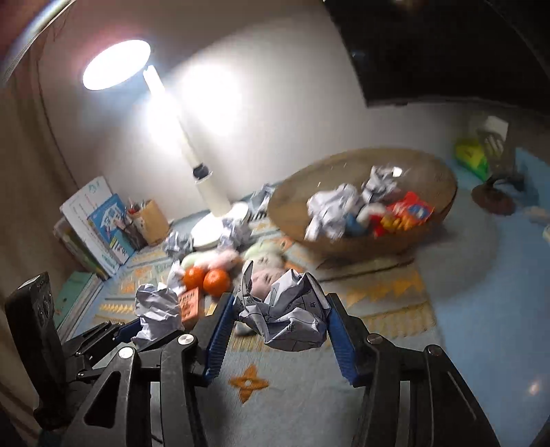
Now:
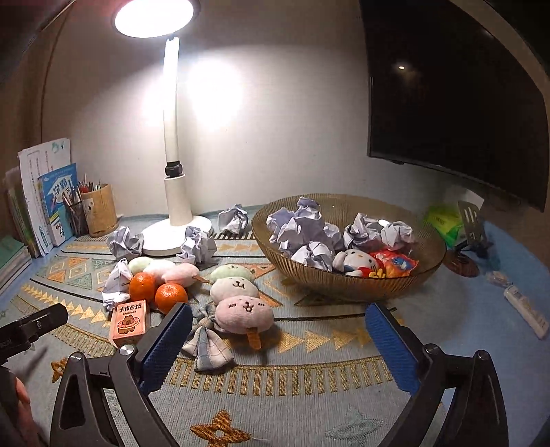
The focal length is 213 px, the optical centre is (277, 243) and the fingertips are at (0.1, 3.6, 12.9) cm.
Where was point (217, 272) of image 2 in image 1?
[249, 252]
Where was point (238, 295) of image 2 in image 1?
[262, 269]
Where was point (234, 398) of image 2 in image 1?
[261, 354]
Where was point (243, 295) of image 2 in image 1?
[267, 269]
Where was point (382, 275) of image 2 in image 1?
[398, 228]
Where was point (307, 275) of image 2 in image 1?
[320, 244]
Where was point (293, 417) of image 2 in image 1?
[304, 368]
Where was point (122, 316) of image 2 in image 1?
[181, 305]
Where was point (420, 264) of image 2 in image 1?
[435, 210]
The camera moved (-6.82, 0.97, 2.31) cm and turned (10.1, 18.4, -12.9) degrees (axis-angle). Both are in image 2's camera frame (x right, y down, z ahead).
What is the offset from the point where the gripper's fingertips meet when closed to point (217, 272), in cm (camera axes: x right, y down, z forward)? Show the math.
Same point in image 1: (249, 252)
Lens distortion: small
Without the rotation = (249, 252) rotated by (-10.1, -18.4, 12.9) degrees = (166, 277)
Disparity in x = 166 - 217 = -51 px
Pixels from centre = 166 - 277 = -111 px
Depth = (focal length × move right - pixels from centre × move ahead) / disparity = (213 × (-6.82) - (-111) × 2.31) / (-51) = (-1452.66 - (-256.41)) / (-51) = -1196.25 / (-51) = 23.5 cm
Right of the camera ≈ -6.9 cm
Down from the camera ≈ 3.3 cm
From the fingertips = (right, down, depth) - fingertips = (-6.9, 3.3, 23.5) - (0.1, 3.6, 12.9) = (-7.0, -0.3, 10.6) cm
Between the fingers? no
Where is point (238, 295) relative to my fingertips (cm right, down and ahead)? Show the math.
Same point in image 1: (262, 269)
Lens distortion: small
Without the rotation = (262, 269) rotated by (-10.1, -18.4, 12.9) degrees = (176, 299)
Disparity in x = 176 - 238 = -62 px
Pixels from centre = 176 - 277 = -101 px
Depth = (focal length × move right - pixels from centre × move ahead) / disparity = (213 × (-6.82) - (-101) × 2.31) / (-62) = (-1452.66 - (-233.31)) / (-62) = -1219.35 / (-62) = 19.7 cm
Right of the camera ≈ -3.8 cm
Down from the camera ≈ 5.0 cm
From the fingertips = (right, down, depth) - fingertips = (-3.8, 5.0, 19.7) - (0.1, 3.6, 12.9) = (-3.9, 1.4, 6.8) cm
Between the fingers? no
